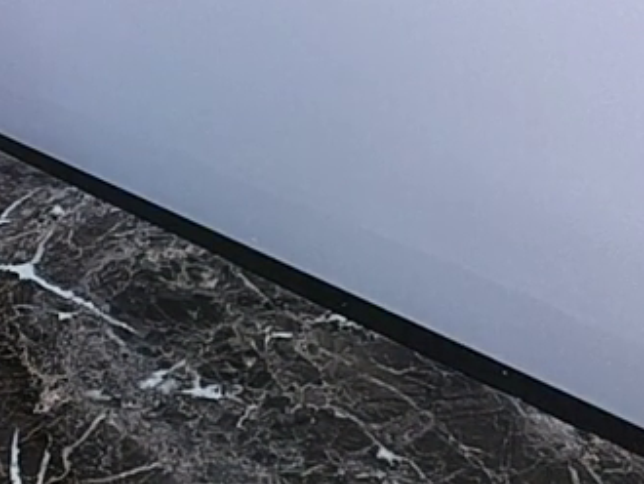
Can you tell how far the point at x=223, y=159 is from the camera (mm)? Its depth is about 423 mm.
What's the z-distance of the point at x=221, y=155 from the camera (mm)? About 421 mm.
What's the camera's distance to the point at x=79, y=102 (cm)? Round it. The depth is 49 cm.
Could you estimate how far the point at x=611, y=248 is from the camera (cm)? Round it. It's 29 cm away.
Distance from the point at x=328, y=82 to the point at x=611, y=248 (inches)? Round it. It's about 7 in.
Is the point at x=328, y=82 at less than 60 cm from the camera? yep
